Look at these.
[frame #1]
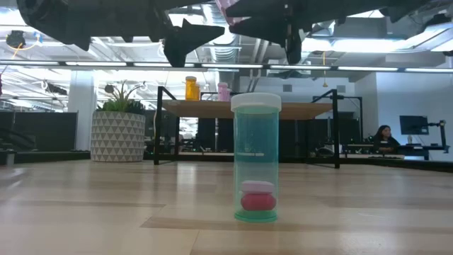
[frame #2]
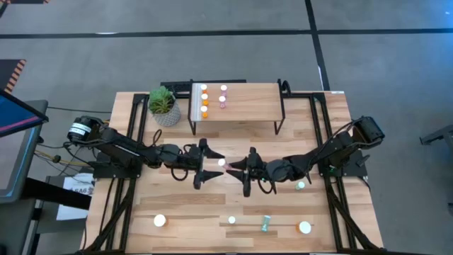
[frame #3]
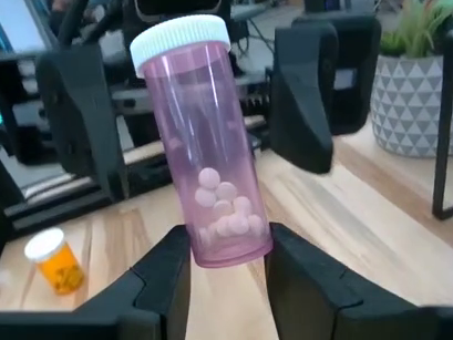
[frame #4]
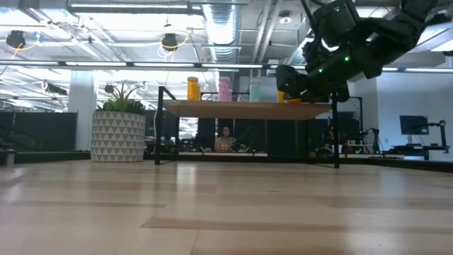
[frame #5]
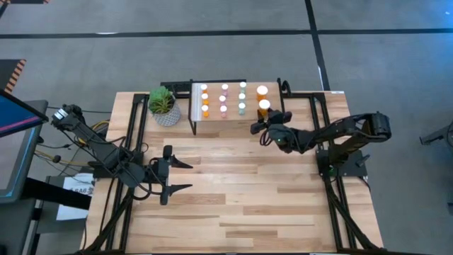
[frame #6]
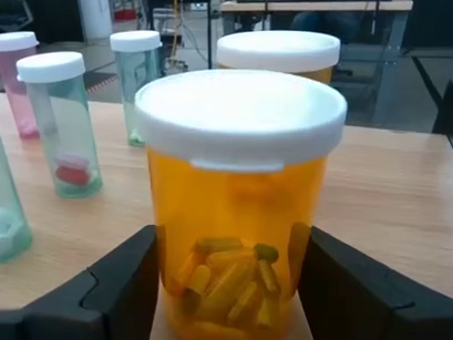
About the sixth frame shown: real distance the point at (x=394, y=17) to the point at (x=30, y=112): 3705 mm.
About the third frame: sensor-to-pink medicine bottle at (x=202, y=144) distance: 92 mm.
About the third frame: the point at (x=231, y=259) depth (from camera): 93 mm.
